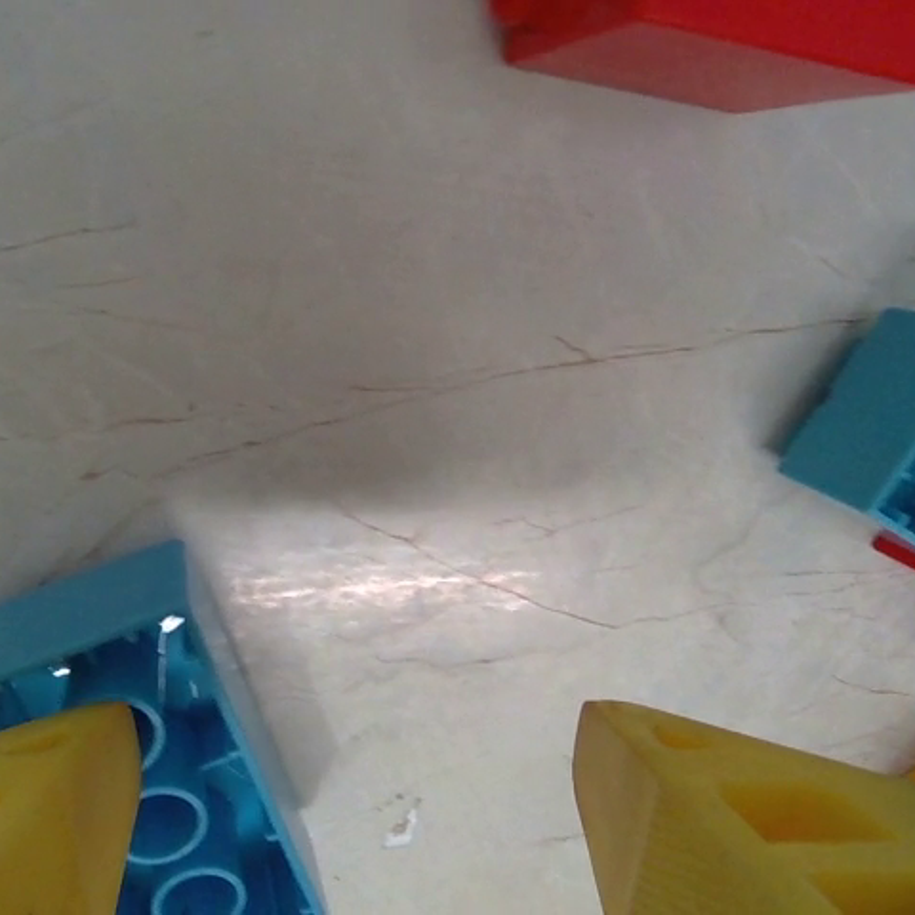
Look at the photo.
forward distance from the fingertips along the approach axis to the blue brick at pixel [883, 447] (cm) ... 3.3
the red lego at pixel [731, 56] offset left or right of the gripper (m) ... 0.040 to the right
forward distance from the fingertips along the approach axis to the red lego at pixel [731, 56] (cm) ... 2.2
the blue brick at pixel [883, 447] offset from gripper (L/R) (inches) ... 3.1 to the right
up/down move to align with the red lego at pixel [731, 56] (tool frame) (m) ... 0.076 up
